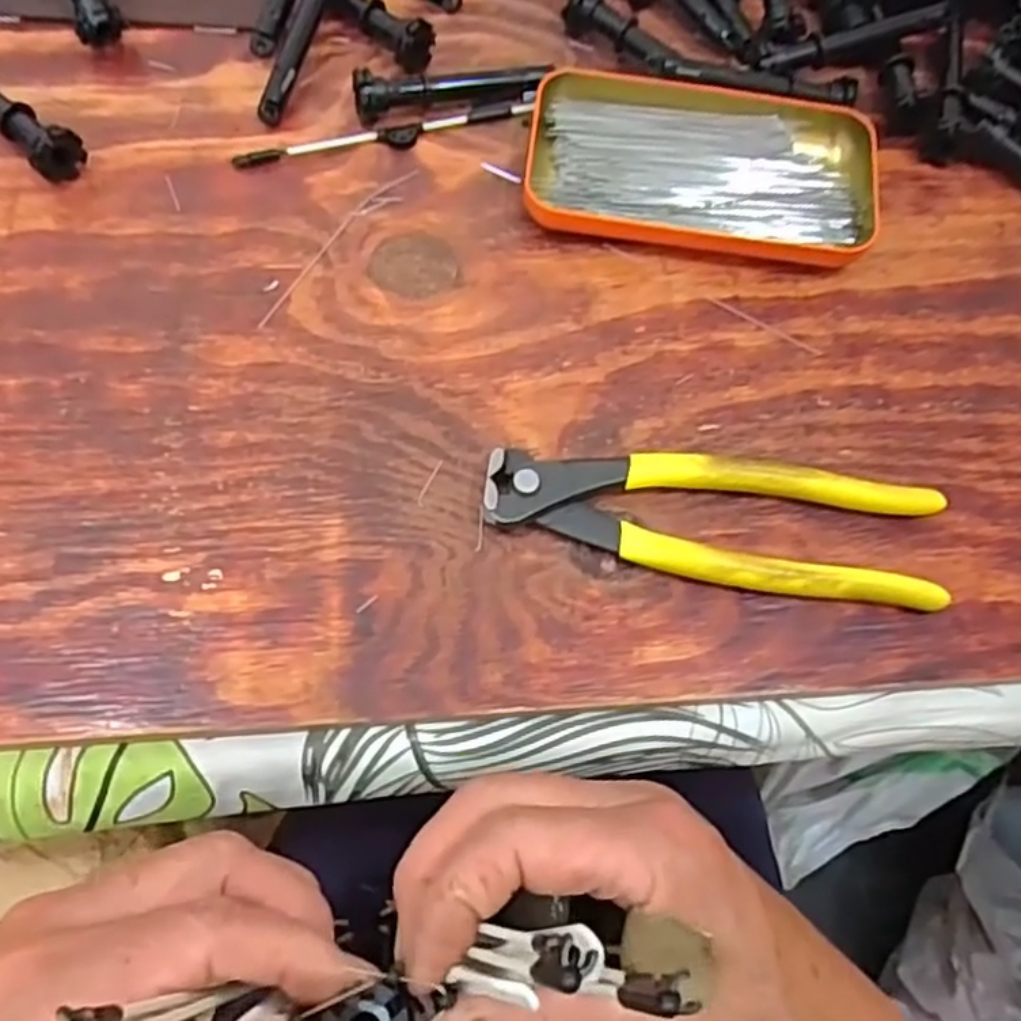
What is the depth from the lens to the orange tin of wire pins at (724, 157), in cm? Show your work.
Edges: (528, 143), (878, 193)
True span across the line of sight ≈ 14.9 cm
Span in pixels = √((878 − 528)² + (193 − 143)²) = 354 px
Focal length ≈ 870 px
Depth = focal length × true span ÷ span in pixels = 870 × 14.9 ÷ 354 = 36.6 cm
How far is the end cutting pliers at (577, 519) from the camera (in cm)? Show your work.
Edges: (482, 519), (952, 598)
True span across the line of sight ≈ 17.1 cm
Span in pixels = √((952 − 482)² + (598 − 519)²) = 477 px
Depth = focal length × true span ÷ span in pixels = 870 × 17.1 ÷ 477 = 31.2 cm
